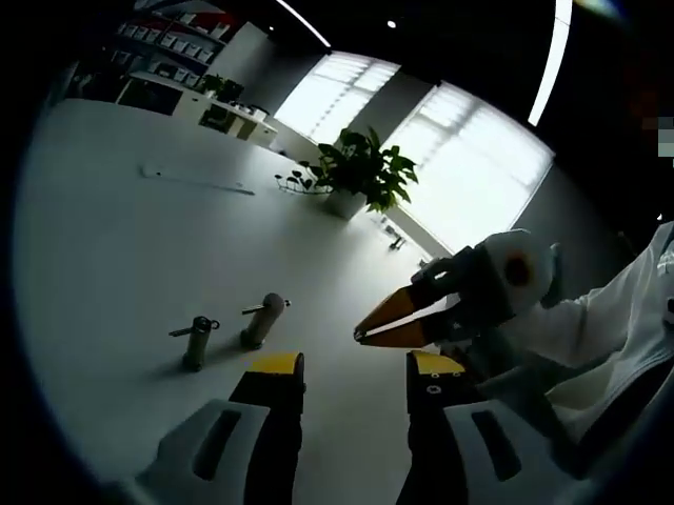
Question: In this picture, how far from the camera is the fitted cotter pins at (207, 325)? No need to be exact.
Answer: Maybe 0.12 metres.

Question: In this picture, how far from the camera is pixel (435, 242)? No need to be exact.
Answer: Maybe 2.29 metres.

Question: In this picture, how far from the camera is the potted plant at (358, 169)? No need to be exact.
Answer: Maybe 0.77 metres.

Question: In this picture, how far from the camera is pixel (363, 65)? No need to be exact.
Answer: Maybe 2.64 metres.

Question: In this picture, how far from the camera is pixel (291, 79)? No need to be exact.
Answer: Maybe 3.24 metres.

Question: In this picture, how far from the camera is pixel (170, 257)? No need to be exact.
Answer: Maybe 0.20 metres.

